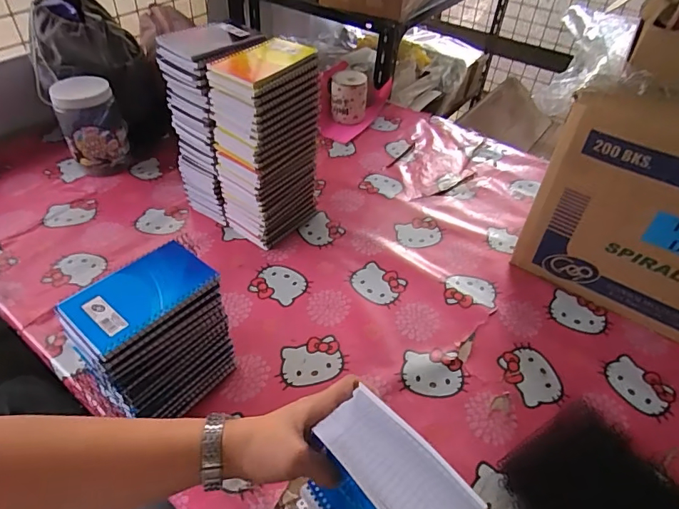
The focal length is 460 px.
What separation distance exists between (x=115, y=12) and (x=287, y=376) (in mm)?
945

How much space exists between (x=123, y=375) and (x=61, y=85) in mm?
610

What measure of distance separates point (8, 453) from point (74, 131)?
642 mm

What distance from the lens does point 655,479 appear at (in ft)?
1.65

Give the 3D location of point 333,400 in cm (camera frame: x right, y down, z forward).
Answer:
(-0.5, 12.5, 39.5)

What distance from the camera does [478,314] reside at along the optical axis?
66.9cm

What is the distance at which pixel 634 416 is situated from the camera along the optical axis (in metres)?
0.56

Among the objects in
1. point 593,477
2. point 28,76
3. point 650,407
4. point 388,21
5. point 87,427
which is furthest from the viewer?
point 388,21

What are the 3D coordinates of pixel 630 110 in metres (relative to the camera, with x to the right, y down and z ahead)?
(0.326, -0.161, 0.515)

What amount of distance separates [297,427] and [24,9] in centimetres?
99.4

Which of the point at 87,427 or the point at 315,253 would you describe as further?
the point at 315,253

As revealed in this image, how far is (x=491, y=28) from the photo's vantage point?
1.73m

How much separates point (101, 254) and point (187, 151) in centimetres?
21.1

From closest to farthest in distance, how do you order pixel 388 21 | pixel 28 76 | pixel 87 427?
pixel 87 427
pixel 28 76
pixel 388 21

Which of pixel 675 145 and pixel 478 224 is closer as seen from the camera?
pixel 675 145

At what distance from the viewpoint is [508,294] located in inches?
27.79

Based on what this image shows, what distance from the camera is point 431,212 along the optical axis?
0.84 meters

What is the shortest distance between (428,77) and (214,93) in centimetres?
89.2

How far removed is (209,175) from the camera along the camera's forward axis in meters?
0.73

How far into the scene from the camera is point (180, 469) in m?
0.35

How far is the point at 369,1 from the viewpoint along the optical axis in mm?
1050

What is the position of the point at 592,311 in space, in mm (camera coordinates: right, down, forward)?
(377, 86, 685)
